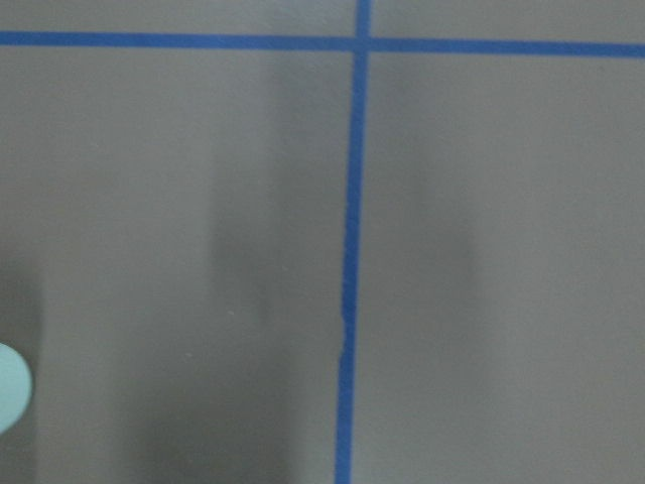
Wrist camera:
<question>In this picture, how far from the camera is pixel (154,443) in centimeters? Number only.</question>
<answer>28.8</answer>
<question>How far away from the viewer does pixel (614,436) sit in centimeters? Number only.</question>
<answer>29.4</answer>
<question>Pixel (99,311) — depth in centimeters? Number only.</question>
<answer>28.8</answer>
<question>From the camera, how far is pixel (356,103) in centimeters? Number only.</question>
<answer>30.0</answer>
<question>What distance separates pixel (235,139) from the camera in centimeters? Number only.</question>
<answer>29.7</answer>
